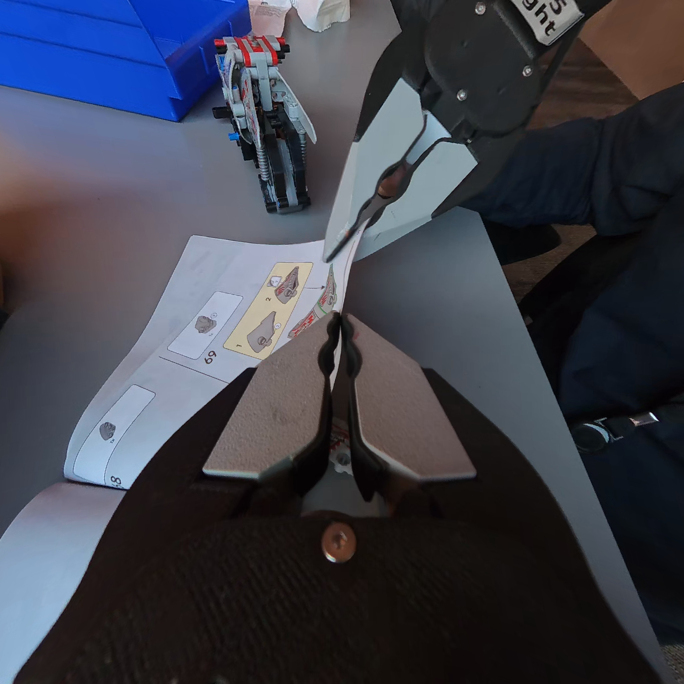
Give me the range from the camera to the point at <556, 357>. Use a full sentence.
Along the camera's viewing axis, the point at <556, 357> is 30.1 cm out.

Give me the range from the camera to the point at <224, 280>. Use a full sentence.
Along the camera's viewing axis, the point at <224, 280> is 22.9 cm out.

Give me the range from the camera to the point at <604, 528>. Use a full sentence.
Along the camera's viewing axis, the point at <604, 528> is 17.1 cm out.

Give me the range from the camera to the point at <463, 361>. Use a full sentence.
Along the camera's viewing axis, the point at <463, 361> is 21.4 cm out.

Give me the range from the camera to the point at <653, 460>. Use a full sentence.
Along the camera's viewing axis, the point at <653, 460> is 22.3 cm out.

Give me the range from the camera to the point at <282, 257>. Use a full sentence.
Along the camera's viewing axis, the point at <282, 257> is 24.4 cm out.

